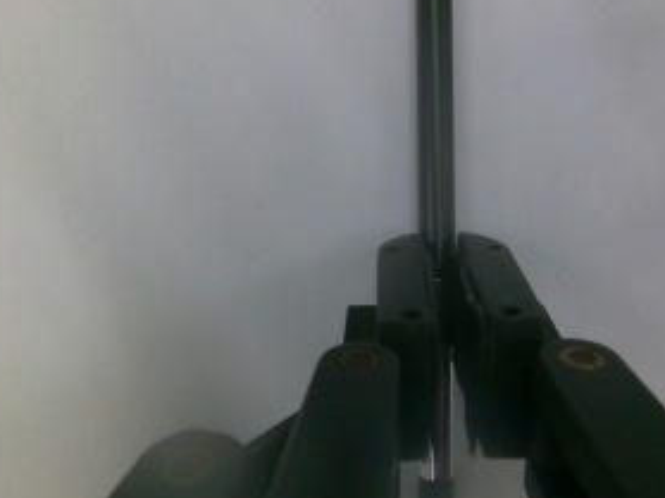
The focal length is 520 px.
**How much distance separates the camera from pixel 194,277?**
approximately 11.3cm

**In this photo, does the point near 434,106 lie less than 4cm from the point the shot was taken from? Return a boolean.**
false

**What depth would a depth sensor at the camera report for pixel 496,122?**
approximately 10.5cm

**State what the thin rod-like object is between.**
The two gripper fingers.

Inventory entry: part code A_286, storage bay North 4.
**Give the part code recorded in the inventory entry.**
The part code is A_286.

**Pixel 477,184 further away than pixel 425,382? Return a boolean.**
true

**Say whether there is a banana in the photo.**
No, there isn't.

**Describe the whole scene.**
A black robotic gripper reaches in from the bottom of the view, with its two fingers on either side of a thin, dark rod-like object that has a shiny metallic section. The background is a plain, pale surface with soft shading, and the picture is slightly blurry.

